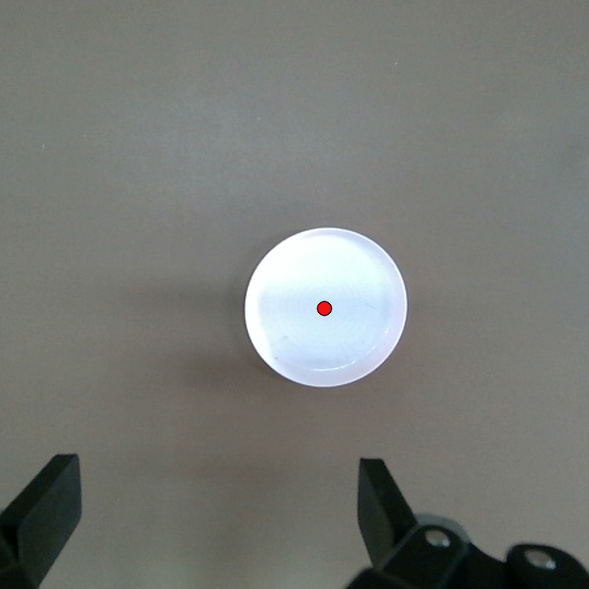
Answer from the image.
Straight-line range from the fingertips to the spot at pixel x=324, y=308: 411 millimeters.
